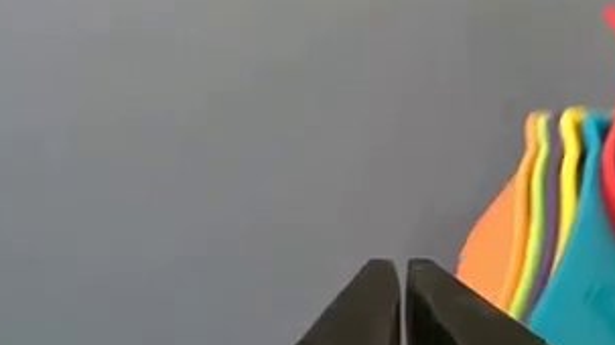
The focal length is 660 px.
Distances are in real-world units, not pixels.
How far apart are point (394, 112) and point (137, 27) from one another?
0.09 metres

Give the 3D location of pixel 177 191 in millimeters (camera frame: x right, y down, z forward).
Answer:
(-38, 6, 194)

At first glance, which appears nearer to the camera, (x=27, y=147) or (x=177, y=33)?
(x=27, y=147)

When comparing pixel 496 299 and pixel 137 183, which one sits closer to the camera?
pixel 496 299

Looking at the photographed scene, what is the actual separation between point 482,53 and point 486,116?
3.6cm

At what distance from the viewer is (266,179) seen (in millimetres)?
204

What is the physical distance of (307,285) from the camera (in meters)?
0.19

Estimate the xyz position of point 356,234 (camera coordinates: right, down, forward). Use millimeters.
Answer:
(15, 19, 201)

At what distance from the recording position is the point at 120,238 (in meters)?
0.18

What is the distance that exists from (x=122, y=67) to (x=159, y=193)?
0.160ft

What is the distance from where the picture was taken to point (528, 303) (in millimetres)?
136

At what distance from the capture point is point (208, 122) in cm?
21.0

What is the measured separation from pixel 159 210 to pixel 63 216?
0.082ft

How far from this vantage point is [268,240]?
192 mm

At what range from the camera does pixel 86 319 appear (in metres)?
0.17

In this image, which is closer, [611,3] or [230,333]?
[230,333]

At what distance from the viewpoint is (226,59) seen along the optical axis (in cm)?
22.8
